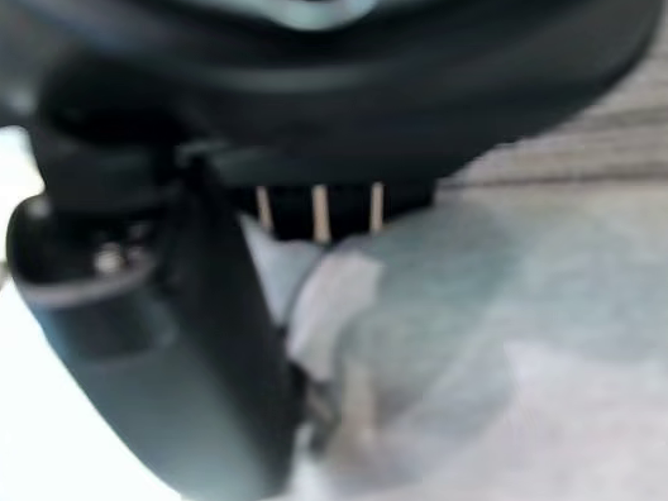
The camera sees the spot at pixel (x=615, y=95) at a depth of 304 millimetres.
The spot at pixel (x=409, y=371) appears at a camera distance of 113 millimetres.
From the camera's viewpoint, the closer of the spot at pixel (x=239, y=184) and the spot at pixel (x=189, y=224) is the spot at pixel (x=189, y=224).
